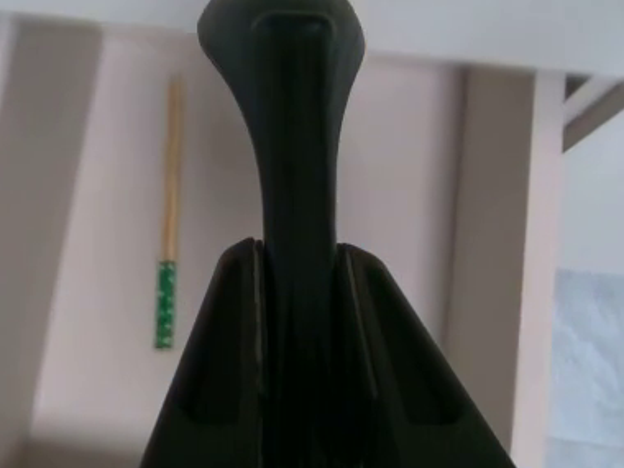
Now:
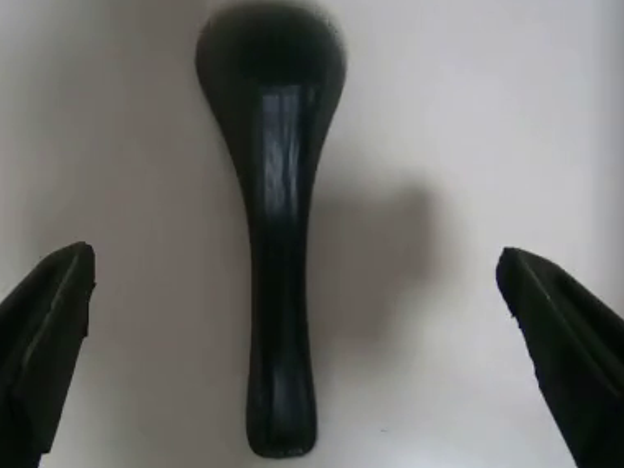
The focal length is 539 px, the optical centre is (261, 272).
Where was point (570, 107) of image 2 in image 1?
[414, 217]
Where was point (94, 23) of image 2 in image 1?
[227, 179]
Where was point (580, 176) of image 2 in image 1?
[417, 245]
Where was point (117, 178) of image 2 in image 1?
[233, 238]
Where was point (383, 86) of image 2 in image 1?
[338, 206]
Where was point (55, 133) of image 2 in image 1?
[210, 220]
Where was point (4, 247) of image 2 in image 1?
[189, 262]
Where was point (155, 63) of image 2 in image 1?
[249, 195]
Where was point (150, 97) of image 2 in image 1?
[246, 208]
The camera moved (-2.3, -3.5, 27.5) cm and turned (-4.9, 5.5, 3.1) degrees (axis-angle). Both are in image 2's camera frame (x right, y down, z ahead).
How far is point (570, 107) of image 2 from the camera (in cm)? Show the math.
In image 1: (414, 217)
Lens distortion: small
Without the rotation = (414, 217) rotated by (4.9, -5.5, -3.1) degrees = (357, 165)
Disparity in x = 357 − 570 = -213 px
Pixels from centre = 357 − 261 = 96 px
Depth = (focal length × move right − pixels from centre × move ahead) ÷ disparity = (539 × (-2.3) − 96 × 27.5) ÷ (-213) = (-1239.7 − 2640) ÷ (-213) = -3879.7 ÷ (-213) = 18.2 cm
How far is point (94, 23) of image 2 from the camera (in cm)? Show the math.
In image 1: (227, 179)
Lens distortion: small
Without the rotation = (227, 179) rotated by (4.9, -5.5, -3.1) degrees = (167, 133)
Disparity in y = 133 − 23 = 110 px
Pixels from centre = 133 − 272 = -139 px
Depth = (focal length × move down − pixels from centre × move ahead) ÷ disparity = (539 × (-3.5) − (-139) × 27.5) ÷ 110 = (-1886.5 − (-3822.5)) ÷ 110 = 1936 ÷ 110 = 17.6 cm
